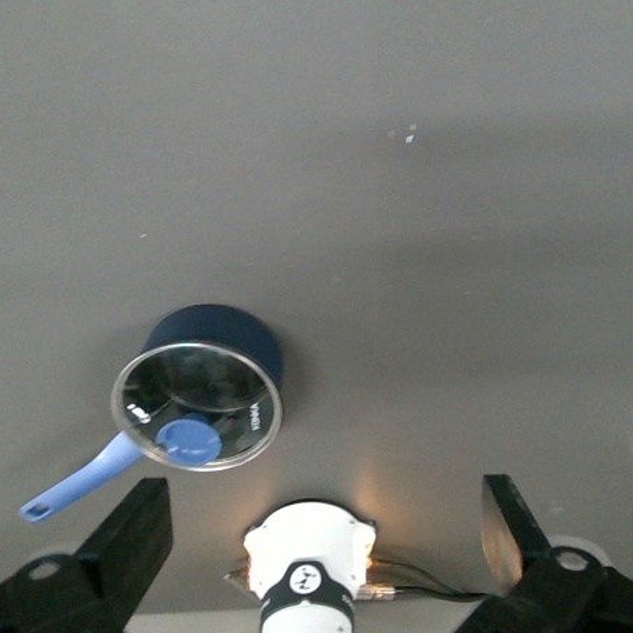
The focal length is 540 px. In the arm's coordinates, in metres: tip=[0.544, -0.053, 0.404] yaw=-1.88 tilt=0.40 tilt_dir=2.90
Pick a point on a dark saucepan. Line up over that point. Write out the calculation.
Dark saucepan: at (202, 392)
Going straight down, the gripper lands at: (336, 176)
Offset right in the image ≈ -0.149 m
Offset up in the image ≈ -0.205 m
Image right, in the arm's axes = (cos(yaw), sin(yaw)) = (cos(-1.88), sin(-1.88)) = (-0.304, -0.953)
Image up, in the arm's axes = (-sin(yaw), cos(yaw)) = (0.953, -0.304)
Move = offset right * image right + offset up * image up = -0.149 * (-0.304, -0.953) + (-0.205) * (0.953, -0.304) = (-0.150, 0.204) m
Target = tip + move = (0.544, -0.053) + (-0.150, 0.204) = (0.394, 0.151) m
Distance to move = sqrt((-0.150)^2 + 0.204^2) = 0.253 m
Lined up already (within 0.02 m)? 0.253 >= 0.02, so no
